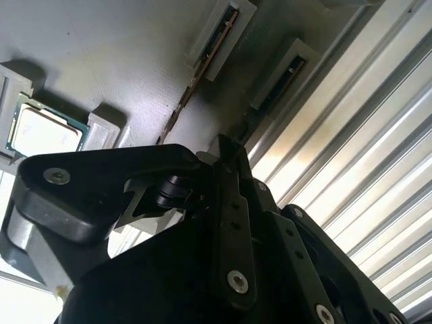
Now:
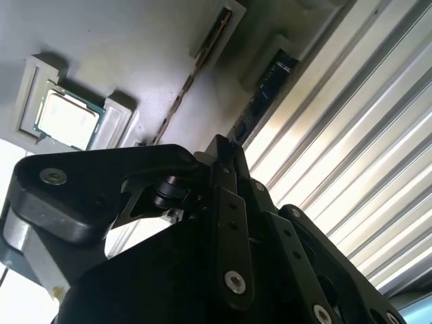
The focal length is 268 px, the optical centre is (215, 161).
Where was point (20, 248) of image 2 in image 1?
on the gripper
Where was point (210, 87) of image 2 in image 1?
[212, 99]
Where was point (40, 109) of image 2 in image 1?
[12, 125]
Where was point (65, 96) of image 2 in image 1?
[41, 111]
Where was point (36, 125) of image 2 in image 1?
[9, 144]
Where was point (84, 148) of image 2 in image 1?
hidden
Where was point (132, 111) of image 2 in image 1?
[121, 127]
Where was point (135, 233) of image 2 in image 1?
hidden
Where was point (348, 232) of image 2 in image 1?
[365, 257]
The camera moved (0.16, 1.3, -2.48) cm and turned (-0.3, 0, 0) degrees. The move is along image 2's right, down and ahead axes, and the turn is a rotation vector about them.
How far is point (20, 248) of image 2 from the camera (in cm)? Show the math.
In image 1: it moves with the camera, so can't triangulate
Depth by eye ≈ 7.2 cm
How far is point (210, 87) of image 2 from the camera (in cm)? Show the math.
In image 1: (212, 99)
Lens distortion: small
With the camera's turn undone = (212, 99) rotated by (0.3, 0, 0) degrees = (212, 98)
Shift in y = 98 - 87 = 11 px
Pixels from centre = 98 - 161 = -63 px
Depth = (focal length * move down - pixels from centre * move ahead) / shift = (268 * 1.3 - (-63) * (-2.48)) / 11 = (348.4 - 156.24) / 11 = 192.16 / 11 = 17.5 cm
